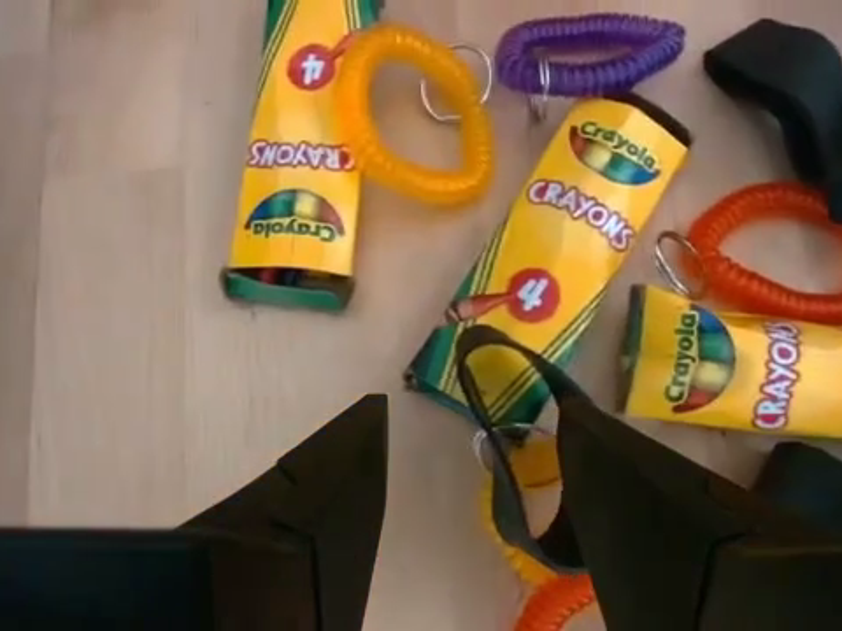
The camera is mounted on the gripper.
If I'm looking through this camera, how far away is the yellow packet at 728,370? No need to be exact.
0.14 m
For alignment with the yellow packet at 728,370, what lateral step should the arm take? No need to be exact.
right by 0.07 m
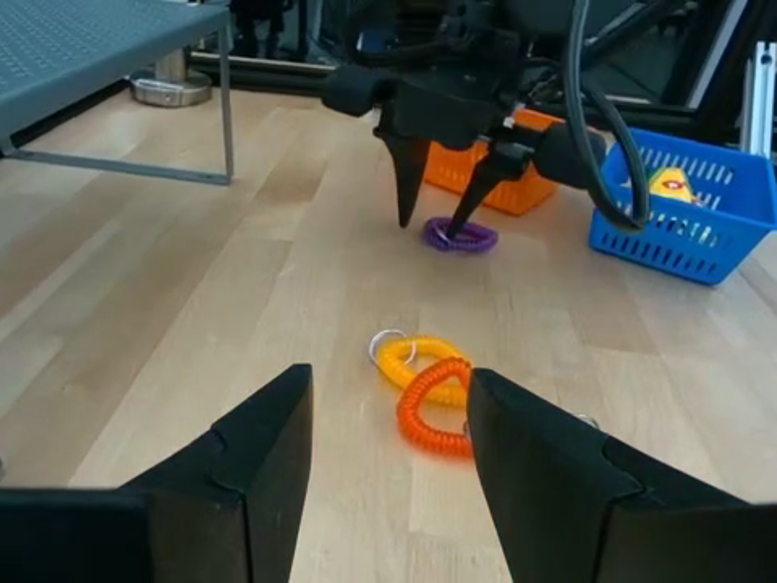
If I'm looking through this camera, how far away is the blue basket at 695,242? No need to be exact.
0.35 m
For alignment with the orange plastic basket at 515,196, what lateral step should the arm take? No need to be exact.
right by 0.13 m
